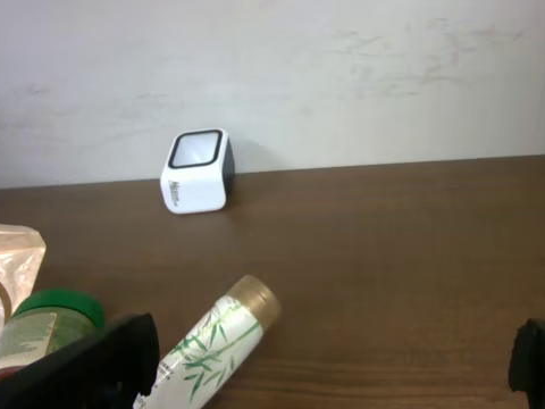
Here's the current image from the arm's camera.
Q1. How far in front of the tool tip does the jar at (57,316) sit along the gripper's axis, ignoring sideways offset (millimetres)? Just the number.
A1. 146

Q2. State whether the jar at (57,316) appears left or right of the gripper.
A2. left

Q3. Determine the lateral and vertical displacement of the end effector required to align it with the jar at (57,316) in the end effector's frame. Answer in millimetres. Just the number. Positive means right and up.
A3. [-209, -124]

